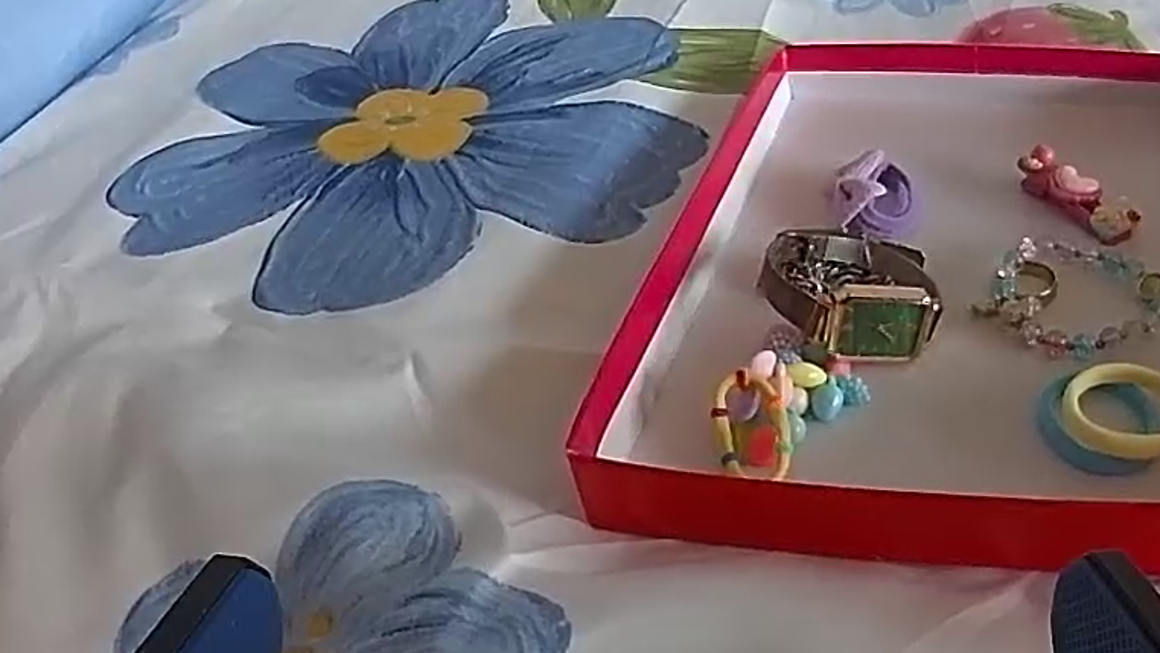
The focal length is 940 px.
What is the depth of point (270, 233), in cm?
37.1
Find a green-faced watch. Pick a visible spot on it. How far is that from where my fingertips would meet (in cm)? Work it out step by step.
Where the fingertips would meet: pixel (666, 536), depth ≈ 13.1 cm
Green-faced watch: pixel (859, 297), depth ≈ 27.9 cm
Ahead = object depth - fingertip depth = 27.9 - 13.1 = 14.8 cm
Right of the fingertips ≈ 5.8 cm
Down from the fingertips ≈ -3.3 cm
Straight-line distance = sqrt(ahead^2 + right^2 + down^2) = sqrt(14.8^2 + 5.8^2 + (-3.3)^2) = 16.2 cm
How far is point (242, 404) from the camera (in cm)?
28.3
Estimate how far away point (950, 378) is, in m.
0.28
